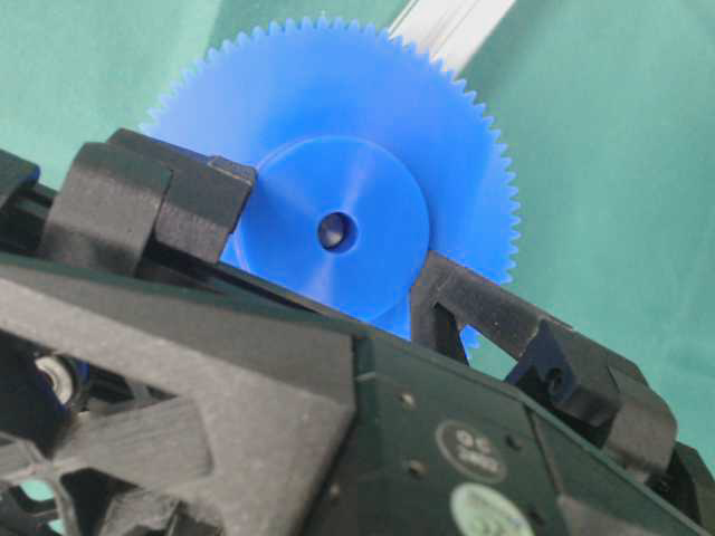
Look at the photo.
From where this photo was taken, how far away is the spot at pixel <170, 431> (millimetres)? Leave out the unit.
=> 93
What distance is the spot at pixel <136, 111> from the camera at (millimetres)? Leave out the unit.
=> 259
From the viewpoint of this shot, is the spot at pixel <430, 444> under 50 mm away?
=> no
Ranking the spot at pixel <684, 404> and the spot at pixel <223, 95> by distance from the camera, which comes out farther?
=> spot at pixel <684, 404>
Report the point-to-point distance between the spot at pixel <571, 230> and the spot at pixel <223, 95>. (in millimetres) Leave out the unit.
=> 176
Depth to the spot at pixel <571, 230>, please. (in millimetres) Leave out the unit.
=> 300
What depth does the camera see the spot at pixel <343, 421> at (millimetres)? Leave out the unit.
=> 90
